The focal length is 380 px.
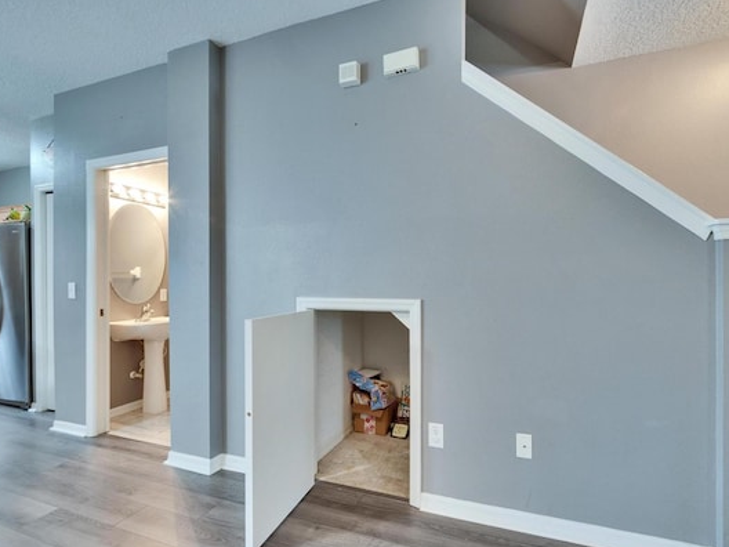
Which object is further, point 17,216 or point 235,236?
point 17,216

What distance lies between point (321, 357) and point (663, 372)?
1.88 metres

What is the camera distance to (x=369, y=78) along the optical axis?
85.6 inches

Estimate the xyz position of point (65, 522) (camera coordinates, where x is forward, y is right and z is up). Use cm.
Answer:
(193, -150, -126)

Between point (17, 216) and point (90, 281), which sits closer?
point (90, 281)

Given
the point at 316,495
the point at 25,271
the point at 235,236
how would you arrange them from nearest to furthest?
the point at 316,495
the point at 235,236
the point at 25,271

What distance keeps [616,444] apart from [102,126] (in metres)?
4.01

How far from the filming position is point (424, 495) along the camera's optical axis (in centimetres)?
197

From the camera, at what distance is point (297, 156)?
2.36 meters

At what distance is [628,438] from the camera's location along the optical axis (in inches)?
64.4

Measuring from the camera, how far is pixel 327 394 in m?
2.67

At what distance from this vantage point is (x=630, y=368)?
165 cm

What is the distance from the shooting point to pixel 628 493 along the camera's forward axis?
1.62 metres

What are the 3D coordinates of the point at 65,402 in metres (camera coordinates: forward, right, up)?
(3.18, -2.47, -1.07)

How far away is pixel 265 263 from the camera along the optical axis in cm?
244

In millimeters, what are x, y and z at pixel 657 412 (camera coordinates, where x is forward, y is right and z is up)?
(1600, 1293, -612)

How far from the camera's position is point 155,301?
3.95m

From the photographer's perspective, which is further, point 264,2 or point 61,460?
point 61,460

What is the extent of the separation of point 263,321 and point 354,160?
1.05 m

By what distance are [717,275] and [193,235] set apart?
2795 mm

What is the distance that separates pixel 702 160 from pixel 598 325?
1.59 m

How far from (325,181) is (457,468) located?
176 centimetres

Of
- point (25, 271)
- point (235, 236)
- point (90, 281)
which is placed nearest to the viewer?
point (235, 236)
